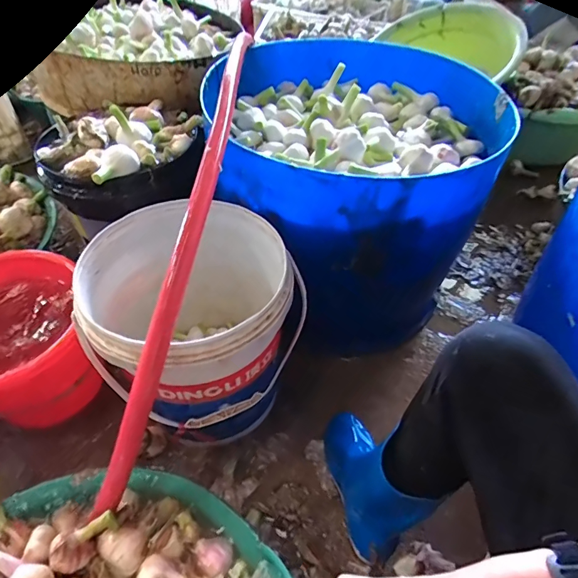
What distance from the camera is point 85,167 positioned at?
2.302ft

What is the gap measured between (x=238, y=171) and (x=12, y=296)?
477 mm

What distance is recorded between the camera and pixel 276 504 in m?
0.689

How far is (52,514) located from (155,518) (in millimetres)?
138

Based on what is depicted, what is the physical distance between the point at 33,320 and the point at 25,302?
41mm

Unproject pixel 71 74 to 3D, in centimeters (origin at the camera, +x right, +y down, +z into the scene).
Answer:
(-46.3, -45.7, 87.4)

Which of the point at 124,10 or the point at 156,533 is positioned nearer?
the point at 156,533

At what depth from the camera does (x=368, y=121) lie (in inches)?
31.45

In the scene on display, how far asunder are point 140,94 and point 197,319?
0.504 m

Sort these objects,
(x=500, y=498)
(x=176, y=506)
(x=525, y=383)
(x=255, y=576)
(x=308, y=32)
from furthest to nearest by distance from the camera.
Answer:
(x=308, y=32), (x=176, y=506), (x=255, y=576), (x=500, y=498), (x=525, y=383)

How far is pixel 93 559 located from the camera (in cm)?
48.7

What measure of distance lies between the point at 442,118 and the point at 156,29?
733 millimetres

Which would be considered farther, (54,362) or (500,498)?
(54,362)

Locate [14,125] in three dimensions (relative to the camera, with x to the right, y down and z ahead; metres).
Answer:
(-0.876, -0.522, 1.306)

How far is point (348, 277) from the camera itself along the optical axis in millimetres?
731

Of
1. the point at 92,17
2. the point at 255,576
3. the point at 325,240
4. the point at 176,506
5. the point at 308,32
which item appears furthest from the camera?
the point at 308,32

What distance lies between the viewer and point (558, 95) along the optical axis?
1274mm

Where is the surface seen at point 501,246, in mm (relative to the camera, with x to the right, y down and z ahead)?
(614, -124, 1182)

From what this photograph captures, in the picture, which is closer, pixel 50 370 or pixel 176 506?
pixel 176 506

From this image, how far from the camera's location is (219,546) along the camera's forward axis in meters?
0.508

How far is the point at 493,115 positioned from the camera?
75.5 centimetres

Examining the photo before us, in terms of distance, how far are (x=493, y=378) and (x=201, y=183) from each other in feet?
1.320

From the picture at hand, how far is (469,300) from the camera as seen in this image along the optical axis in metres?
1.035
